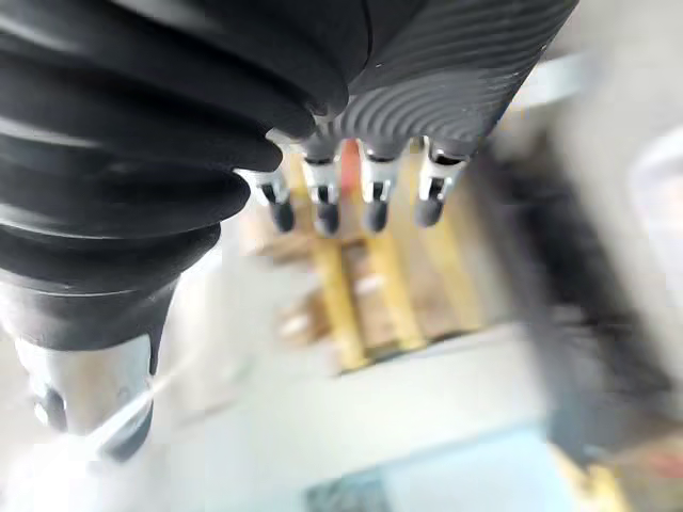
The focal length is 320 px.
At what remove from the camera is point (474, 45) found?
0.244 feet

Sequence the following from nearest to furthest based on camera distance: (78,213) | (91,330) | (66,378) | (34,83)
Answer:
(34,83)
(78,213)
(91,330)
(66,378)

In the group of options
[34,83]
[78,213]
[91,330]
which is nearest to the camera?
[34,83]

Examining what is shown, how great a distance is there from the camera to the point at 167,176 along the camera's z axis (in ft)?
0.310

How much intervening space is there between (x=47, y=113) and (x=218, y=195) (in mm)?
66

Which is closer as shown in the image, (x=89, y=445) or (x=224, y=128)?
(x=224, y=128)

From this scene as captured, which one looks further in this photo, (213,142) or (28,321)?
(28,321)

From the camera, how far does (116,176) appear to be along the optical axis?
0.209ft

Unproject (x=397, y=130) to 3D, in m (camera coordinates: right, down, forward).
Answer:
(0.024, -0.052, 0.121)

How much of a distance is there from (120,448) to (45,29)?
0.290 meters

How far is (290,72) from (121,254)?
0.072 metres

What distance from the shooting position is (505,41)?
0.240 feet

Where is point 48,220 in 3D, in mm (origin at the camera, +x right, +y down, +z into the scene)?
(-71, -12, 80)

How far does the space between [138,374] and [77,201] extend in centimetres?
20.3

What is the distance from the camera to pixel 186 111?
58 millimetres

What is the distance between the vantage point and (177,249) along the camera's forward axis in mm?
122

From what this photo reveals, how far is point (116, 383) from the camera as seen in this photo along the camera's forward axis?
0.216 metres

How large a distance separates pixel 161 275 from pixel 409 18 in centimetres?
10.7

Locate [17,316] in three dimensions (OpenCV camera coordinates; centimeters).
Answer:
(-15.4, 2.3, 15.6)

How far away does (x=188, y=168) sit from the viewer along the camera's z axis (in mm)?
97

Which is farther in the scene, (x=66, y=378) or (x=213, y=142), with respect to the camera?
(x=66, y=378)

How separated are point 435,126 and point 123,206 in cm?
10.8

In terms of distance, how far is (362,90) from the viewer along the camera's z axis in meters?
0.084
